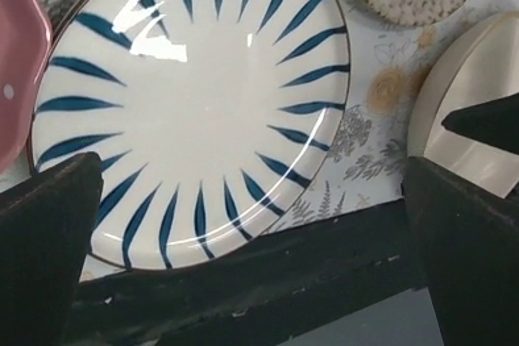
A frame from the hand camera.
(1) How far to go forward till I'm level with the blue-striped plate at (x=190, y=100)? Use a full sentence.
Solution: To be level with the blue-striped plate at (x=190, y=100), the gripper must still advance 4.2 in.
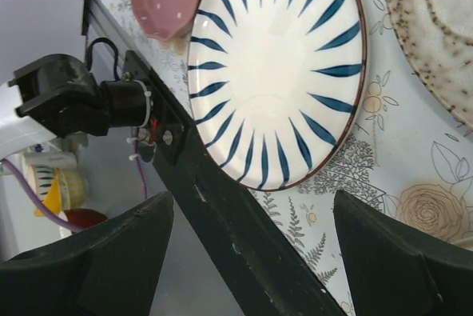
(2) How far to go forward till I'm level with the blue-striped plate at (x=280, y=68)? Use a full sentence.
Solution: To be level with the blue-striped plate at (x=280, y=68), the gripper must still advance 5.4 in.
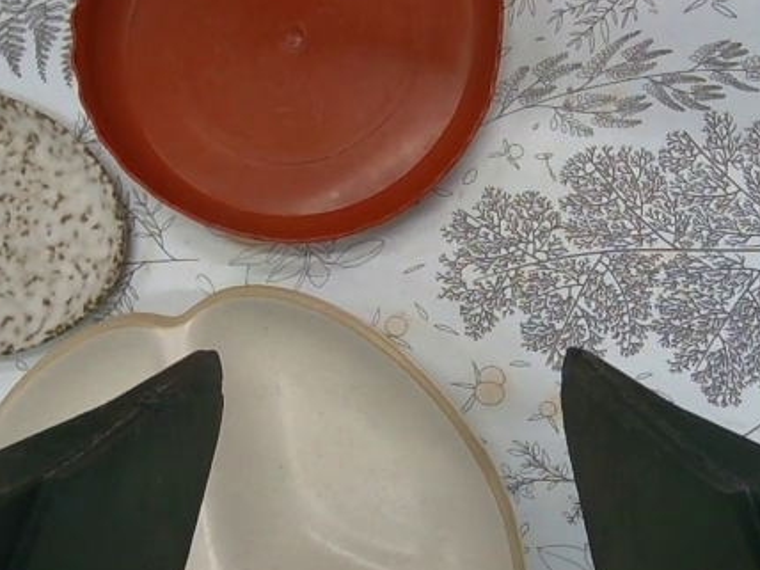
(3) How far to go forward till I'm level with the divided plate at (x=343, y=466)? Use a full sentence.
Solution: To be level with the divided plate at (x=343, y=466), the gripper must still advance 1.2 in.
